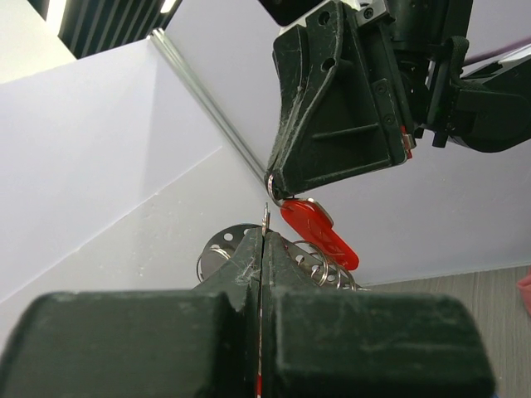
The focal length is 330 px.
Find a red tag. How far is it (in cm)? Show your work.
Location: (319, 235)
Opposite edges: (289, 199), (357, 267)
Size in pixels = sqrt((357 - 289)^2 + (267 - 199)^2) = 96 px
Real size ≈ 4.6 cm
Depth = focal length * real size / size in pixels = 330 * 4.6 / 96 = 15.8 cm
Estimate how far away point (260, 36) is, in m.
0.760
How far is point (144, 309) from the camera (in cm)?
3.4
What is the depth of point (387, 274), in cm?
93.3
